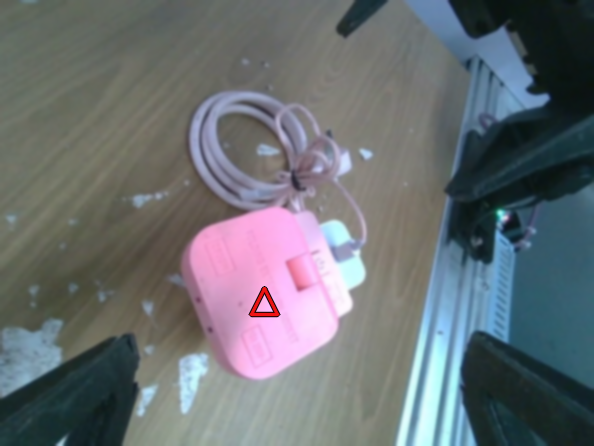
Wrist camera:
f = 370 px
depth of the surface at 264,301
5.9 inches
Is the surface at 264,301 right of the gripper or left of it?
left
